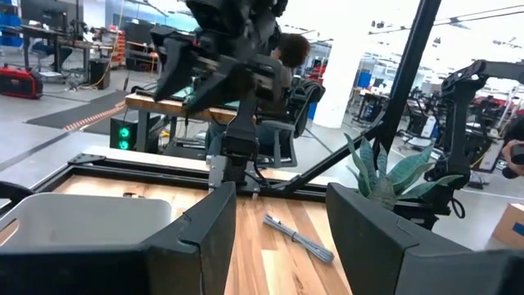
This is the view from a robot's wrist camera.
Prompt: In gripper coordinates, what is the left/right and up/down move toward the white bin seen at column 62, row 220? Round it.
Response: 31 cm to the left / 17 cm down

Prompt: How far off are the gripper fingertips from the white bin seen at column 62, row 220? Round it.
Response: approximately 42 cm

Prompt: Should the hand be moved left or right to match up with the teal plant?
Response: right

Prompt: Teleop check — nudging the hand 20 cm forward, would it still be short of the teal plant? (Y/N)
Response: Y

